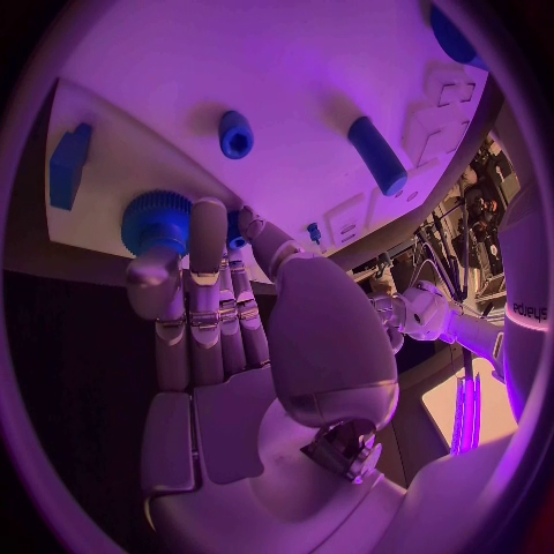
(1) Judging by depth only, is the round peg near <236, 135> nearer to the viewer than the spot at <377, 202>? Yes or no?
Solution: yes
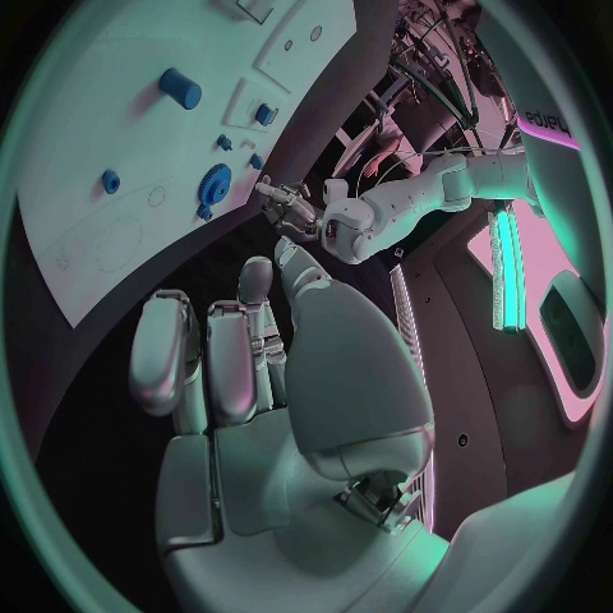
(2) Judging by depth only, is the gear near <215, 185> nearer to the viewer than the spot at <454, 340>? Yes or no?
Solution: yes
